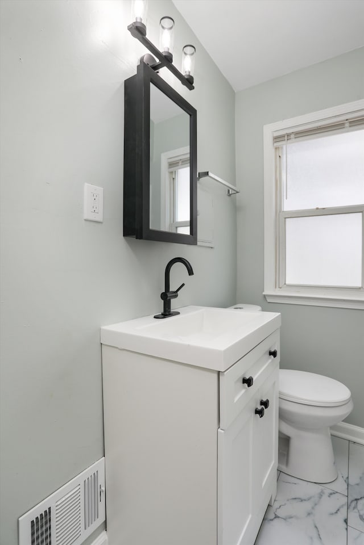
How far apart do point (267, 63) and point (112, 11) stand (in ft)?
4.20

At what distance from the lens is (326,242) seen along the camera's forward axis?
1.94 meters

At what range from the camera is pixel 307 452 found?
56.7 inches

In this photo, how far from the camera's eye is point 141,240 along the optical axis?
1217 millimetres

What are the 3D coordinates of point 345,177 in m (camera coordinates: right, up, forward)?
(1.10, 0.64, 1.87)

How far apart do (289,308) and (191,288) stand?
84cm

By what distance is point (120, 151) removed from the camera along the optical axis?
110 centimetres

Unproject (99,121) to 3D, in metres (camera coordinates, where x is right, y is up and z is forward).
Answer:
(-0.30, 0.55, 1.01)

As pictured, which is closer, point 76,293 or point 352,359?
point 76,293

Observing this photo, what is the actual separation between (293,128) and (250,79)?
0.51 meters

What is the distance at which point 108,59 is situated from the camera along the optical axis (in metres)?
1.04

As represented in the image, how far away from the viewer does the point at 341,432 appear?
1.79m

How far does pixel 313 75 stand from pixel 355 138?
0.53m

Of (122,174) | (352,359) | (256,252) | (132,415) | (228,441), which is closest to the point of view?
(228,441)

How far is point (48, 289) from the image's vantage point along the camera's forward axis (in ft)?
2.77

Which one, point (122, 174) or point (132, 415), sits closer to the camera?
point (132, 415)

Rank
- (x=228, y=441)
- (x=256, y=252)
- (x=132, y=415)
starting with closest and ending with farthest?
(x=228, y=441) < (x=132, y=415) < (x=256, y=252)

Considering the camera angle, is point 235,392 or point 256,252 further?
point 256,252

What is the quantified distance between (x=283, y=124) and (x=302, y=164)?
1.07 feet

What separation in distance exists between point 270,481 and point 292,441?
1.12 ft

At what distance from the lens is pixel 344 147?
1873 millimetres

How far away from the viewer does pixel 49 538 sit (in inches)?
32.9

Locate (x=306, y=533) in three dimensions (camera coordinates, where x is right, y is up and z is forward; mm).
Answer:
(514, -1081, 1146)
